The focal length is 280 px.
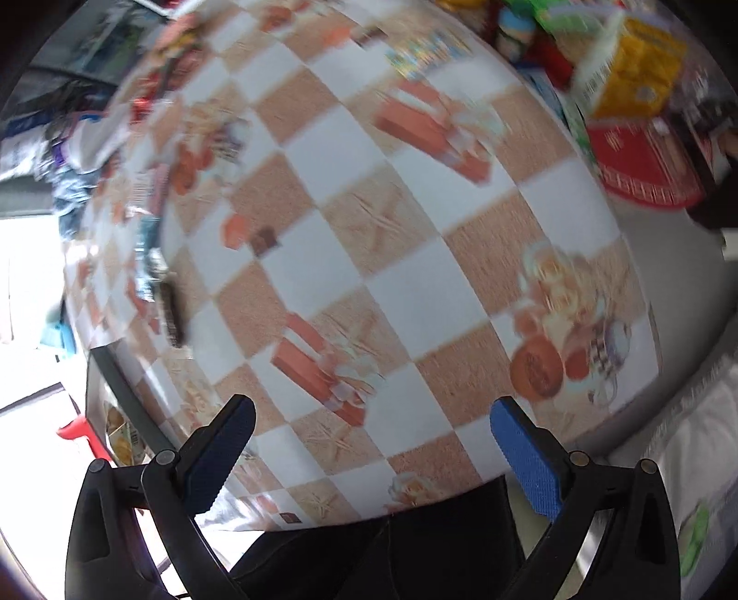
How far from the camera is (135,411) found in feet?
0.943

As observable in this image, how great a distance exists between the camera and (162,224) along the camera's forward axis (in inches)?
8.77

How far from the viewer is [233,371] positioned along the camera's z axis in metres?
0.228

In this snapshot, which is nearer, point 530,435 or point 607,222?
point 530,435

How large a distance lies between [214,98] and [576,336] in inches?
15.01

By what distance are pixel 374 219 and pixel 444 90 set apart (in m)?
0.112

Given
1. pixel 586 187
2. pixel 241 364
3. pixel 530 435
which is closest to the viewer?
pixel 530 435

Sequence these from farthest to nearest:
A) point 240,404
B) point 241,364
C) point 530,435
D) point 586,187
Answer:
point 241,364
point 586,187
point 240,404
point 530,435

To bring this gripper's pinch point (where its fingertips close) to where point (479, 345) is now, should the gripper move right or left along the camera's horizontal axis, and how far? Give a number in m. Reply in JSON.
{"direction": "right", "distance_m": 0.071}

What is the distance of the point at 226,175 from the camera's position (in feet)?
0.653

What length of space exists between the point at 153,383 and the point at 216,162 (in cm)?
26.1

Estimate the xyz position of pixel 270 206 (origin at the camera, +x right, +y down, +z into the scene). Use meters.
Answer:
(-0.077, -0.082, 0.195)

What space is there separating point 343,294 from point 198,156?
7.85 inches

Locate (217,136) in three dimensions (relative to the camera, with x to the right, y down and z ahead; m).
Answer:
(-0.141, -0.163, 0.195)

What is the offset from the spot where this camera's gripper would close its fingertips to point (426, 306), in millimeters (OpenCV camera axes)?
(35, -42, 55)

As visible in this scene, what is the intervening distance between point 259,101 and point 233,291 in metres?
0.170

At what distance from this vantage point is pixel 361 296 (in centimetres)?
19.2

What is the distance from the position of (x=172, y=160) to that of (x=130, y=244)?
4.51 inches

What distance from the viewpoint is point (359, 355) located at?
7.86 inches

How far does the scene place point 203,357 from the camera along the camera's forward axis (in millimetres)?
234

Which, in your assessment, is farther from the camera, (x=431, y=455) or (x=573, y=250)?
(x=431, y=455)

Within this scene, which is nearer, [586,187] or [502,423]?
[502,423]

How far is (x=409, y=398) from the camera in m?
0.197

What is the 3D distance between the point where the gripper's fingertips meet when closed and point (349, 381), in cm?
7.9

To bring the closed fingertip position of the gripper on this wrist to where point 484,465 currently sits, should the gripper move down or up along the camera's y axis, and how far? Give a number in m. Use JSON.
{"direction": "down", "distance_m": 0.085}

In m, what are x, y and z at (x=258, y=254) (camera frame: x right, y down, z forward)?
(-0.087, -0.046, 0.204)

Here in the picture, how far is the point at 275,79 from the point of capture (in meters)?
0.175
